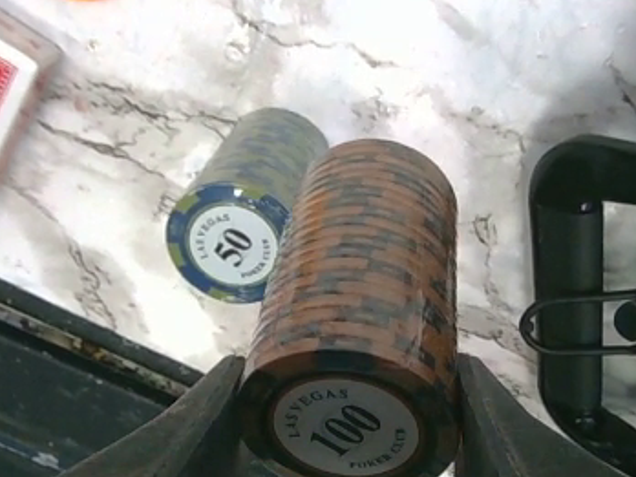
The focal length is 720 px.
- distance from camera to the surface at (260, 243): 210 mm
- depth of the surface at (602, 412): 276 mm
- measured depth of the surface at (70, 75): 264 mm
